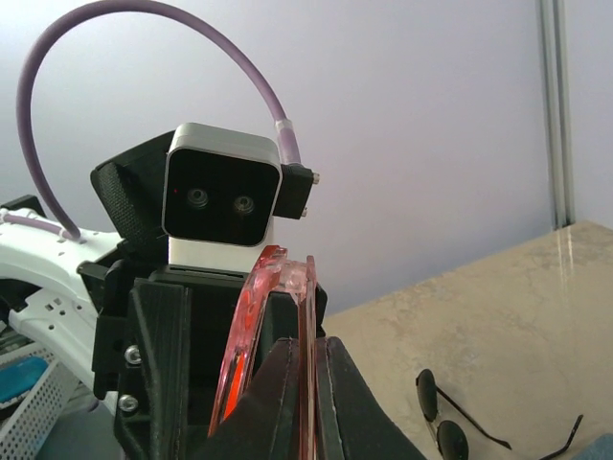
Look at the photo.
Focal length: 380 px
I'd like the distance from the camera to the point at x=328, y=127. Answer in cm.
66.6 centimeters
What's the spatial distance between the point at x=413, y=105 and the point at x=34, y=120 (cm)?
63.3 centimeters
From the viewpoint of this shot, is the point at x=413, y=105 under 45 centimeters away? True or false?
False
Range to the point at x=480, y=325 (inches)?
23.3 inches
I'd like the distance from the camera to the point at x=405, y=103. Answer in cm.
67.0 centimeters
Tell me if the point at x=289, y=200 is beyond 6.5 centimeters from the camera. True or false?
True
